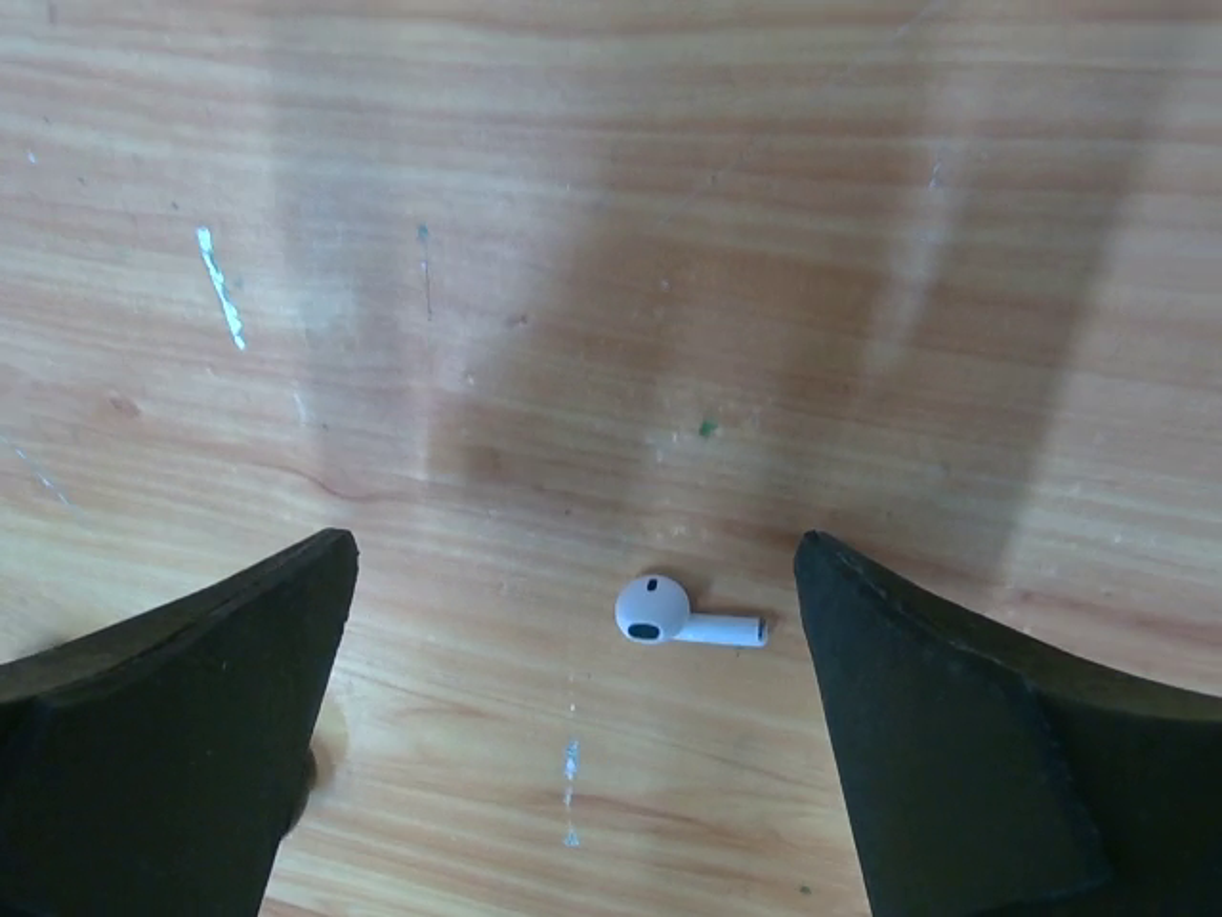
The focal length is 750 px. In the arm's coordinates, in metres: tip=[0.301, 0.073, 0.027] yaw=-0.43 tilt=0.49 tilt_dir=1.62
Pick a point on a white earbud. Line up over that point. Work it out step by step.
White earbud: at (652, 606)
Spot straight below the gripper: (591, 517)
Gap right in the image: about 0.016 m
Gap up in the image: about -0.014 m
Image right, in the arm's axes = (cos(yaw), sin(yaw)) = (cos(-0.43), sin(-0.43)) = (0.909, -0.417)
Image up, in the arm's axes = (-sin(yaw), cos(yaw)) = (0.417, 0.909)
Move = gap right * image right + gap up * image up = 0.016 * (0.909, -0.417) + (-0.014) * (0.417, 0.909) = (0.009, -0.019) m
New position = tip + move = (0.301, 0.073) + (0.009, -0.019) = (0.310, 0.054) m
Distance to move = sqrt(0.009^2 + (-0.019)^2) = 0.021 m
Lined up already (within 0.02 m)? 0.021 >= 0.02, so no
